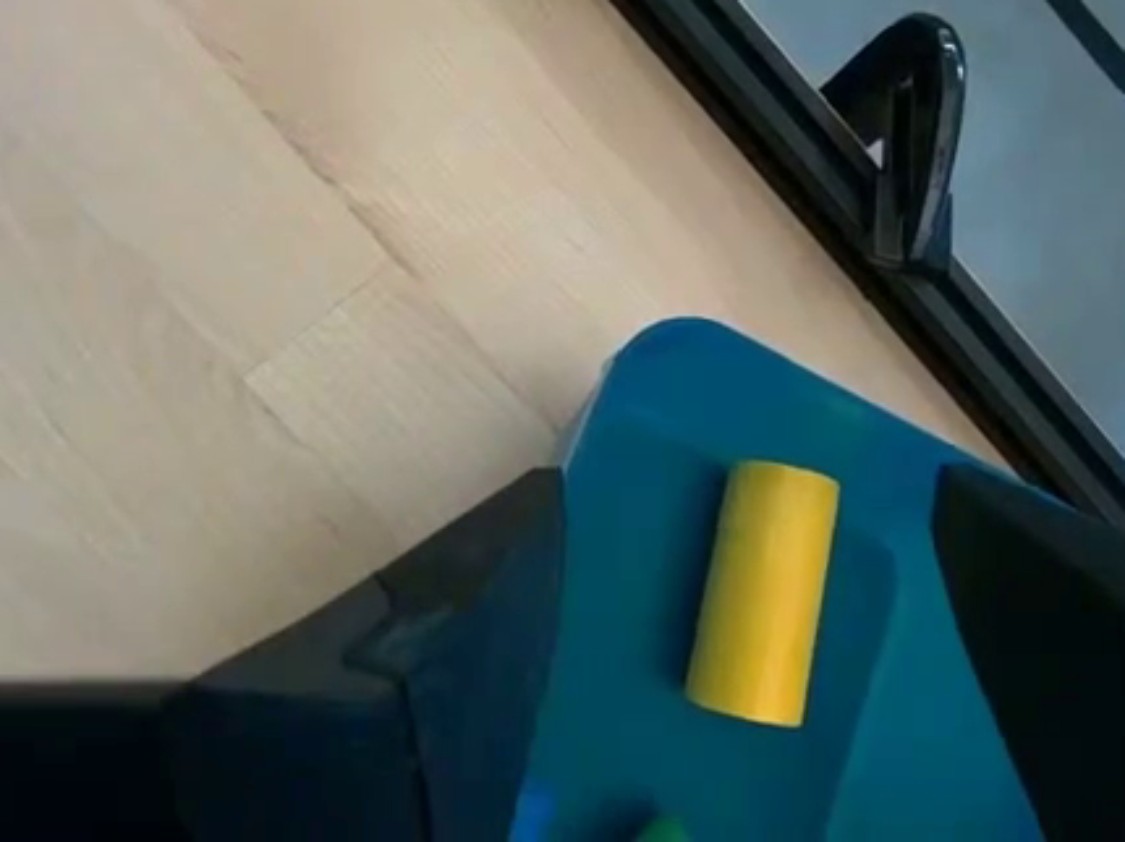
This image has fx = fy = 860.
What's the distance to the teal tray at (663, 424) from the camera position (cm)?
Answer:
22.9 centimeters
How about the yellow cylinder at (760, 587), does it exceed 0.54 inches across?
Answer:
yes
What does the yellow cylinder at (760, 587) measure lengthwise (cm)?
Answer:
6.4 centimeters
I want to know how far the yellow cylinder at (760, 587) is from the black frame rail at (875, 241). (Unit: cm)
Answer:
10.0 centimeters
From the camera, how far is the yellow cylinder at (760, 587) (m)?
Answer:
0.216 meters
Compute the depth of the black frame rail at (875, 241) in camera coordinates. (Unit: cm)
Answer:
24.0 centimeters
